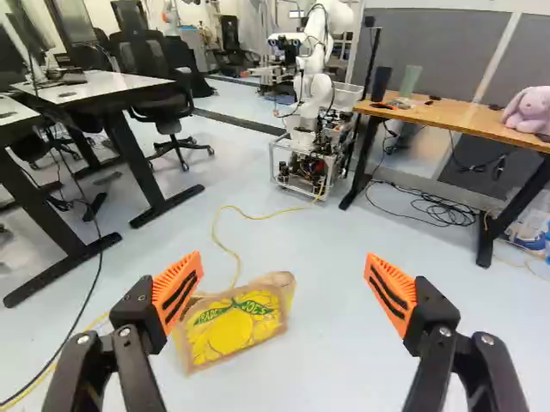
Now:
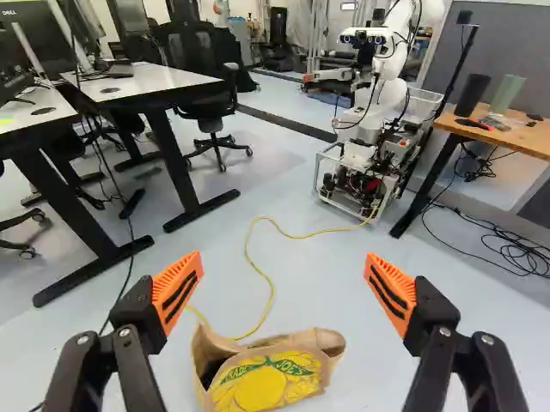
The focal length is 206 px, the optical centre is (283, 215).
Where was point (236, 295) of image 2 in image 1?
[207, 271]
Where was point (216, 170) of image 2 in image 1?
[179, 170]
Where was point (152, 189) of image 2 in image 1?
[113, 192]
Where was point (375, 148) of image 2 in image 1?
[316, 133]
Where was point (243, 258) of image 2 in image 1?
[211, 241]
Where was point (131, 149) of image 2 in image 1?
[89, 157]
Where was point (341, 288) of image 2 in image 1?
[299, 253]
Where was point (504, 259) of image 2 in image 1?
[429, 216]
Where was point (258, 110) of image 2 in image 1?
[215, 113]
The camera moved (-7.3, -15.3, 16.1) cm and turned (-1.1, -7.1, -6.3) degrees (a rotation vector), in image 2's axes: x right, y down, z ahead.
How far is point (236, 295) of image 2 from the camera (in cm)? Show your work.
Match in image 1: (207, 271)
Lens distortion: small
Corrected for the turn = (207, 271) rotated by (1.1, 7.1, 6.3) degrees = (230, 258)
Parallax in y = 258 - 295 = -37 px
Pixels from centre = 258 - 215 = 43 px
Depth = (focal length * move down - pixels from centre * move ahead) / parallax = (206 * (-15.3) - 43 * 16.1) / (-37) = (-3151.8 - 692.3) / (-37) = -3844.1 / (-37) = 103.9 cm
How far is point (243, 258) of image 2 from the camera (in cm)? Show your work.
Match in image 1: (211, 241)
Lens distortion: small
Corrected for the turn = (211, 241) rotated by (1.1, 7.1, 6.3) degrees = (237, 230)
Parallax in y = 230 - 258 = -28 px
Pixels from centre = 230 - 215 = 15 px
Depth = (focal length * move down - pixels from centre * move ahead) / parallax = (206 * (-15.3) - 15 * 16.1) / (-28) = (-3151.8 - 241.5) / (-28) = -3393.3 / (-28) = 121.2 cm
